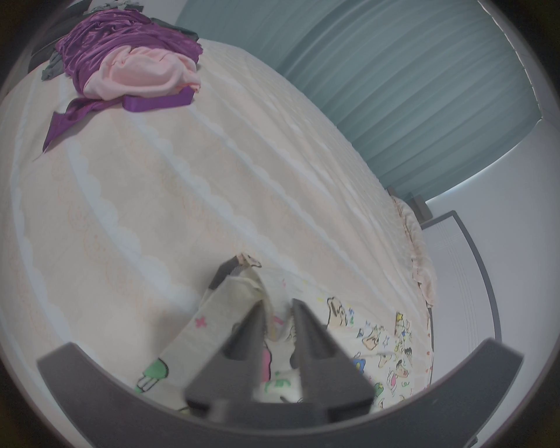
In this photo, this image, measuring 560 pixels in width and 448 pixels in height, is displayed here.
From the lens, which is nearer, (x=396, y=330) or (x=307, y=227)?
(x=307, y=227)

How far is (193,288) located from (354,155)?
0.899 m

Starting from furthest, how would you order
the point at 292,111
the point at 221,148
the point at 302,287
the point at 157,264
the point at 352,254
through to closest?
the point at 292,111, the point at 352,254, the point at 221,148, the point at 302,287, the point at 157,264

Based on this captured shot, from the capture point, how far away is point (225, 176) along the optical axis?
14.8 cm

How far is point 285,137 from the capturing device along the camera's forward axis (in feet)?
0.865

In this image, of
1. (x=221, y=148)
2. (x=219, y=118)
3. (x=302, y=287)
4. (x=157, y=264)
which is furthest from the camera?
(x=219, y=118)

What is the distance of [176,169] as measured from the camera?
11.7 cm

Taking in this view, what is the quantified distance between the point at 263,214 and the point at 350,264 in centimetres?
15.8

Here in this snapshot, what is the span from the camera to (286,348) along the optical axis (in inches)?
3.91

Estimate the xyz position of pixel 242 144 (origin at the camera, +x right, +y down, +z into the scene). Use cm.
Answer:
(-4.8, -10.5, 18.4)

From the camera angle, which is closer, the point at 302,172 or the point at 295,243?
the point at 295,243

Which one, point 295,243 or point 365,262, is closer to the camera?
point 295,243

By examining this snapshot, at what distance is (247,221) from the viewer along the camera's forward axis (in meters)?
0.139

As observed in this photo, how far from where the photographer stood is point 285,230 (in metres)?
0.164

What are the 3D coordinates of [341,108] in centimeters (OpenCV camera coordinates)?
(49.2, -91.1, 96.3)

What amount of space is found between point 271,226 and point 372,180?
826 millimetres

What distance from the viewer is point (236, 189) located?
5.88 inches

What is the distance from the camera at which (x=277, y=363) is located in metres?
0.092

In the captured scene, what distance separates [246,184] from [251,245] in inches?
2.75

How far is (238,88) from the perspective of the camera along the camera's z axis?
254 mm

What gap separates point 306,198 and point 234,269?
0.505 feet

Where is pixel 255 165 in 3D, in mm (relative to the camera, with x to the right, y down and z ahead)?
(-29, -74, 183)

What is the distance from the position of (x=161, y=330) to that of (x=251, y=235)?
3.97 inches
